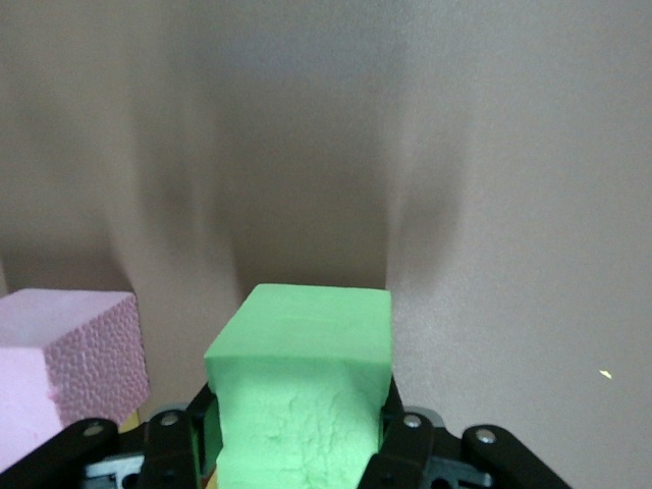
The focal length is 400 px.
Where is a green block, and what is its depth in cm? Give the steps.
Position in the image: (300, 362)
Endpoints: (210, 386), (388, 386)
Size in the image = 388 − 210 = 178 px
Actual size ≈ 5.6 cm
Distance from the camera = focal length × actual size / size in the image = 400 × 5.6 / 178 = 12.6 cm
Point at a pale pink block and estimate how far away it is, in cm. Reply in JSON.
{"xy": [71, 343], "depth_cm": 15.8}
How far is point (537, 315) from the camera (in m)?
0.181
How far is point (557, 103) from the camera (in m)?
0.159
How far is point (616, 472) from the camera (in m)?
0.197
